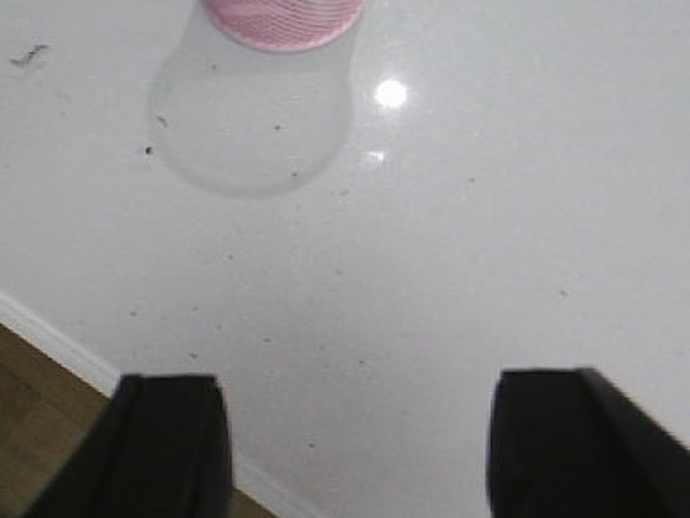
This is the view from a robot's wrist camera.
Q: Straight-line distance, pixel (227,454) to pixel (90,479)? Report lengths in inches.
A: Taking depth into account, pixel (227,454) and pixel (90,479) are 0.9 in apart.
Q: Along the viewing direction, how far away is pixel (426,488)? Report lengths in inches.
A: The distance from the camera to pixel (426,488) is 13.4 in.
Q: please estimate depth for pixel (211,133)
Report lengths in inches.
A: The z-distance from the camera to pixel (211,133) is 15.3 in.
